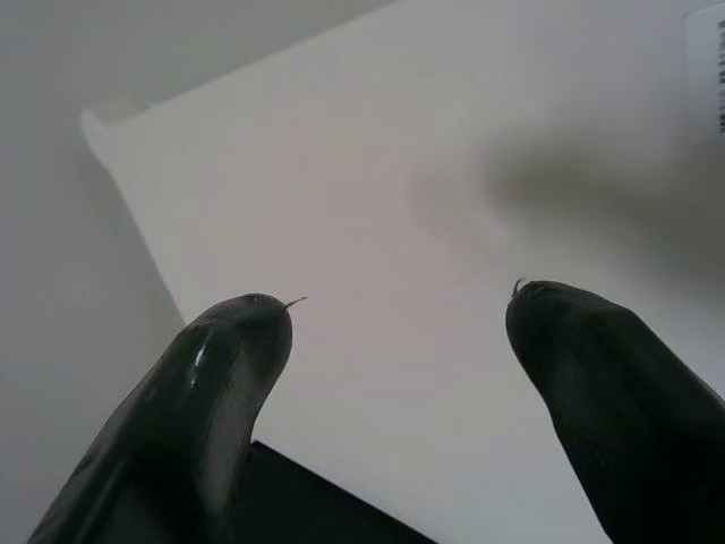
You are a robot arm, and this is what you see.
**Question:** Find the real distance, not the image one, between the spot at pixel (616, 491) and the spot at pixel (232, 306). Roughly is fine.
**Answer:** A string stretched from the spot at pixel (616, 491) to the spot at pixel (232, 306) would measure 3 in.

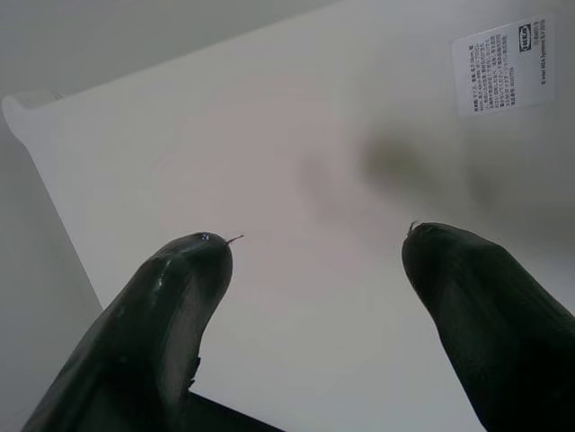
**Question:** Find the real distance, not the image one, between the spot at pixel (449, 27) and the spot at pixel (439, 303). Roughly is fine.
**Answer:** A string stretched from the spot at pixel (449, 27) to the spot at pixel (439, 303) would measure 5 in.

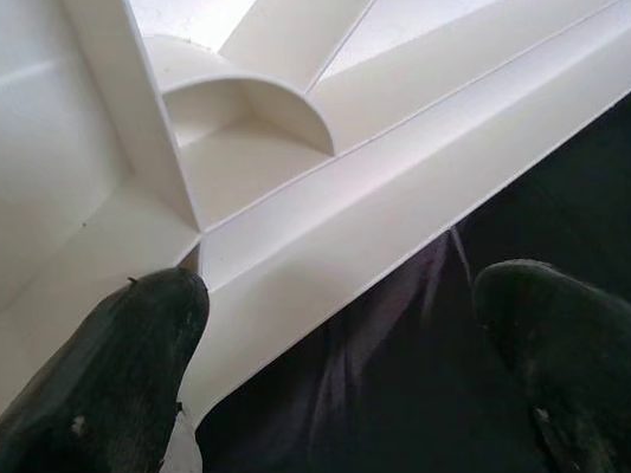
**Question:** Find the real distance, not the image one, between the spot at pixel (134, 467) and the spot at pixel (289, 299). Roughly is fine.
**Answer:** A string stretched from the spot at pixel (134, 467) to the spot at pixel (289, 299) would measure 3 in.

